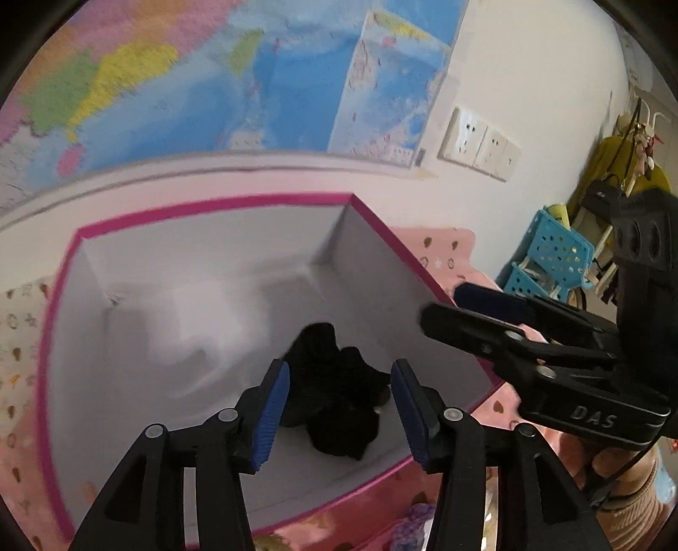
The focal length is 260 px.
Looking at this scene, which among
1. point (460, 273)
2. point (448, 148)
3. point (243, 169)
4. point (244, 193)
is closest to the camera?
point (243, 169)

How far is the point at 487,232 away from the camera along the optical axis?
549 millimetres

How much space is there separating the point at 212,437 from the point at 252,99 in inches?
9.89

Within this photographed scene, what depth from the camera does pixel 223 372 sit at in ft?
0.683

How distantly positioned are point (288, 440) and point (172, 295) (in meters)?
0.193

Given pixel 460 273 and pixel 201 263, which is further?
pixel 460 273

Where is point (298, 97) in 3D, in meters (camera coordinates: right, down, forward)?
(-0.040, -0.191, 0.193)

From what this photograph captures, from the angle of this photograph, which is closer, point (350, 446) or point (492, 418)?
point (350, 446)

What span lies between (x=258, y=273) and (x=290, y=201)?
0.320 feet

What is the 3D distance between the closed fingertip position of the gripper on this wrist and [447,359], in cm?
11.6

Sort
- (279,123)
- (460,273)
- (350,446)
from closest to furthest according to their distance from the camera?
1. (350,446)
2. (279,123)
3. (460,273)

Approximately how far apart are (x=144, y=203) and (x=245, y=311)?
0.159 metres

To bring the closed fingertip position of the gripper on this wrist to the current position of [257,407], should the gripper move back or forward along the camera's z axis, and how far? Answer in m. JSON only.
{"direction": "back", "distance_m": 0.049}

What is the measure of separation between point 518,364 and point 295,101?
0.872 ft

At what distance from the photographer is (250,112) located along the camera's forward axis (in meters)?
0.184

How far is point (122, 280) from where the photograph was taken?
7.91 inches

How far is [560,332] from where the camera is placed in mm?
122

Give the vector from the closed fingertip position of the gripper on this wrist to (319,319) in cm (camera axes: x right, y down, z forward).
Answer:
(-2.2, -1.1, 15.1)

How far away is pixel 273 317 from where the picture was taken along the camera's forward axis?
266 mm

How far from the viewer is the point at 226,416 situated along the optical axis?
2.95 inches

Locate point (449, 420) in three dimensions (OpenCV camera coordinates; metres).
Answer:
(0.035, 0.039, 0.072)

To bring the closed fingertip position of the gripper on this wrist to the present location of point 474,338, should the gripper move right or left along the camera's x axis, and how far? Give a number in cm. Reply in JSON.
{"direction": "right", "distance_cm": 6.1}

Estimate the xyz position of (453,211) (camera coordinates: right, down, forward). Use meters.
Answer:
(0.207, -0.159, 0.430)

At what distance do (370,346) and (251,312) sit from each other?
0.432ft

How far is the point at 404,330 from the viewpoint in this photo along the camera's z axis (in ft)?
0.802

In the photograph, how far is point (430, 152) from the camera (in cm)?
31.3
